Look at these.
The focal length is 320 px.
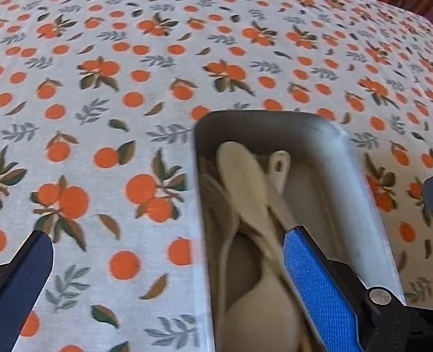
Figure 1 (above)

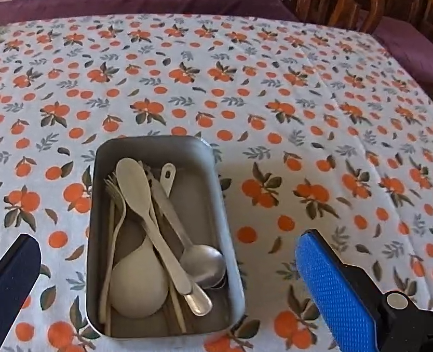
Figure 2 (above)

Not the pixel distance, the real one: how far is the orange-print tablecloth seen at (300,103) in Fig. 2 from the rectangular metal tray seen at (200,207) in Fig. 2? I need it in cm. Straight line: 26.6 centimeters.
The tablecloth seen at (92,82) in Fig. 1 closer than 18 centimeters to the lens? no
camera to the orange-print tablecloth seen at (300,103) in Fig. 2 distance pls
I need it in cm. Roughly 50.4 centimeters from the viewpoint.
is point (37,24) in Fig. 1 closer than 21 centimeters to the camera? no
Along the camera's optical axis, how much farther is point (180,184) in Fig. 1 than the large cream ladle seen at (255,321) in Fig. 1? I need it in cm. Depth difference is 7.3 centimeters.
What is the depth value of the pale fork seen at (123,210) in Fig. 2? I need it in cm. The pale fork seen at (123,210) in Fig. 2 sits about 31.5 centimeters away.
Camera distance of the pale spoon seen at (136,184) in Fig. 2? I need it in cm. Its depth is about 32.4 centimeters.
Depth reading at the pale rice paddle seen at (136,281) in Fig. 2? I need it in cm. It's roughly 26.7 centimeters from the lens.
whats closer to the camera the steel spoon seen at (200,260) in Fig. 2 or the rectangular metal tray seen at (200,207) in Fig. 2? That's the steel spoon.
